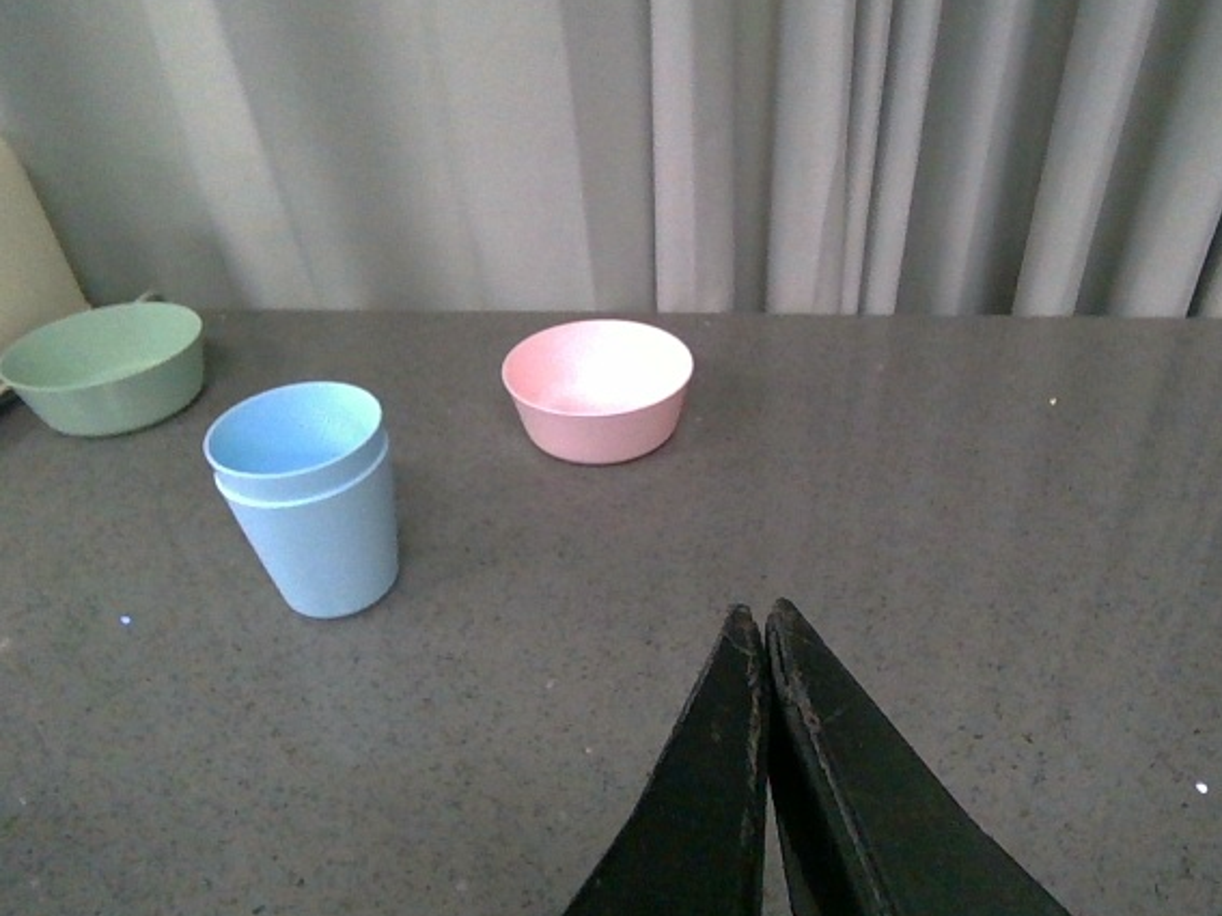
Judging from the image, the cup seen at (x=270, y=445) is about 0.115 m long.
